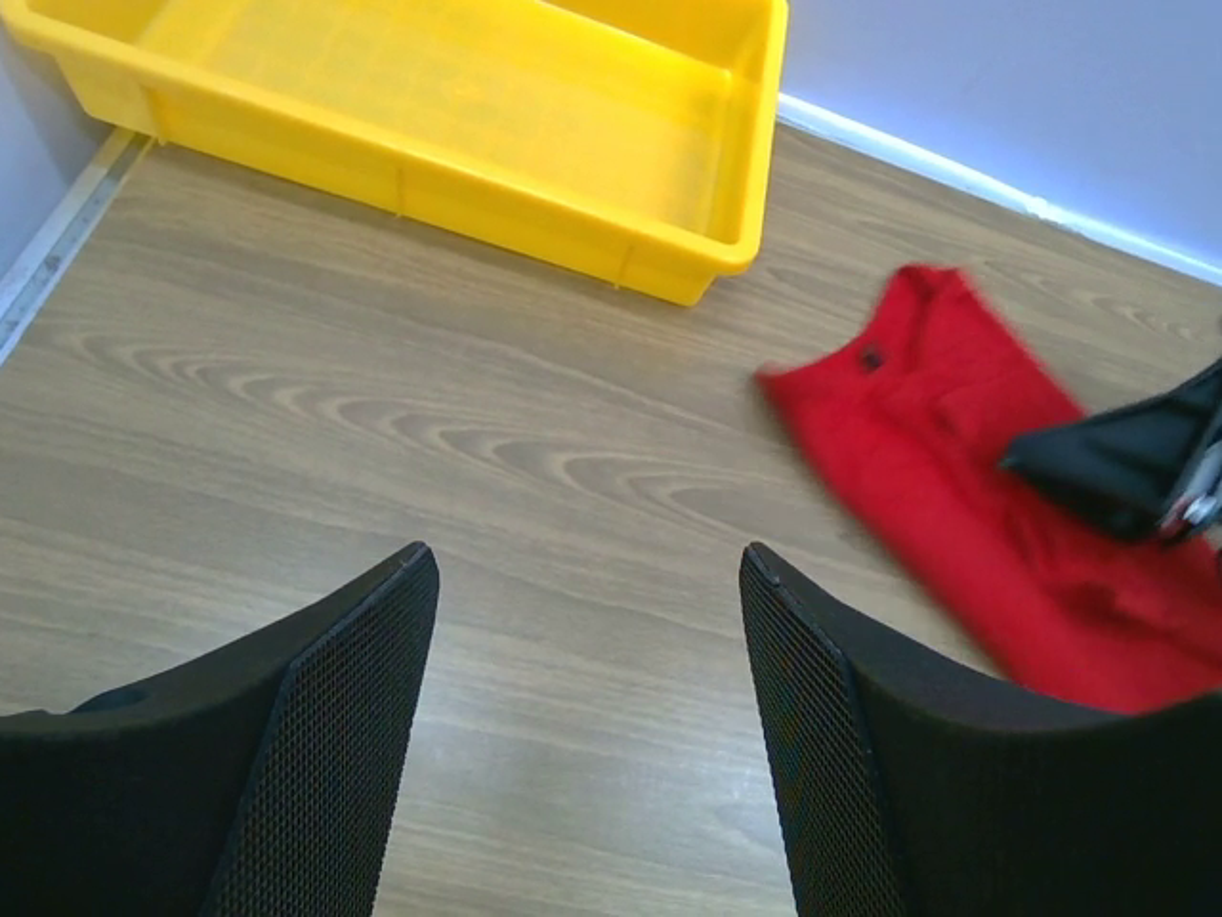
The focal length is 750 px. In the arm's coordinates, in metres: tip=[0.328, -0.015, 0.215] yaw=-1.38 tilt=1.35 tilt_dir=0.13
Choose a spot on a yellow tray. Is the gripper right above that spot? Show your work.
Yellow tray: pixel (583, 134)
Where the gripper would land: (482, 715)
Error right in the image ≈ 0.033 m
Error up in the image ≈ 0.354 m
Image right, in the arm's axes = (cos(yaw), sin(yaw)) = (cos(-1.38), sin(-1.38)) = (0.190, -0.982)
Image up, in the arm's axes = (-sin(yaw), cos(yaw)) = (0.982, 0.190)
Move = error right * image right + error up * image up = 0.033 * (0.190, -0.982) + 0.354 * (0.982, 0.190) = (0.354, 0.035) m
Goal = tip + move = (0.328, -0.015) + (0.354, 0.035) = (0.682, 0.020) m
Length of the move = sqrt(0.354^2 + 0.035^2) = 0.356 m
Lined up (within 0.02 m)? 0.356 >= 0.02, so no
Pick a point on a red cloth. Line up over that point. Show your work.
Red cloth: pixel (905, 419)
Where the gripper would land: (482, 715)
Error right in the image ≈ 0.232 m
Error up in the image ≈ 0.175 m
Image right, in the arm's axes = (cos(yaw), sin(yaw)) = (cos(-1.38), sin(-1.38)) = (0.190, -0.982)
Image up, in the arm's axes = (-sin(yaw), cos(yaw)) = (0.982, 0.190)
Move = error right * image right + error up * image up = 0.232 * (0.190, -0.982) + 0.175 * (0.982, 0.190) = (0.216, -0.195) m
Goal = tip + move = (0.328, -0.015) + (0.216, -0.195) = (0.544, -0.210) m
Length of the move = sqrt(0.216^2 + (-0.195)^2) = 0.291 m
Lined up before moving (within 0.02 m)? 0.291 >= 0.02, so no
